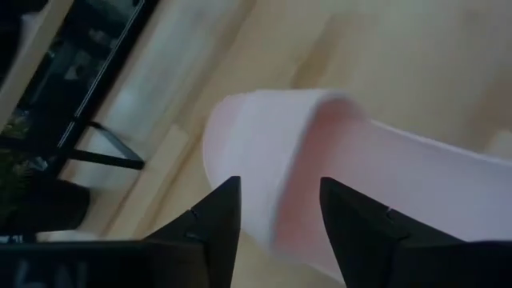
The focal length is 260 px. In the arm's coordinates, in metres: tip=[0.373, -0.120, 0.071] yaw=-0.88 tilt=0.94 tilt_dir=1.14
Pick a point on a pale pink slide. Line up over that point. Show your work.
Pale pink slide: pixel (289, 137)
Spot straight below the gripper: (337, 222)
Gap right in the picture ~ -0.003 m
Gap up in the picture ~ 0.035 m
Picture right, in the arm's axes = (cos(yaw), sin(yaw)) = (cos(-0.88), sin(-0.88)) = (0.637, -0.771)
Picture up, in the arm's axes = (-sin(yaw), cos(yaw)) = (0.771, 0.637)
Move = gap right * picture right + gap up * picture up = -0.003 * (0.637, -0.771) + 0.035 * (0.771, 0.637) = (0.025, 0.025) m
Goal = tip + move = (0.373, -0.120) + (0.025, 0.025) = (0.398, -0.095) m
Length of the move = sqrt(0.025**2 + 0.025**2) = 0.035 m
Lined up before moving (within 0.02 m)? 0.035 >= 0.02, so no
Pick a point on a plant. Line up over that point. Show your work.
Plant: pixel (14, 171)
Spot straight below the gripper: (337, 222)
Gap right in the picture ~ -0.332 m
Gap up in the picture ~ 0.074 m
Picture right, in the arm's axes = (cos(yaw), sin(yaw)) = (cos(-0.88), sin(-0.88)) = (0.637, -0.771)
Picture up, in the arm's axes = (-sin(yaw), cos(yaw)) = (0.771, 0.637)
Move = gap right * picture right + gap up * picture up = -0.332 * (0.637, -0.771) + 0.074 * (0.771, 0.637) = (-0.154, 0.303) m
Goal = tip + move = (0.373, -0.120) + (-0.154, 0.303) = (0.219, 0.183) m
Length of the move = sqrt((-0.154)**2 + 0.303**2) = 0.340 m
Lined up before moving (within 0.02 m)? 0.340 >= 0.02, so no
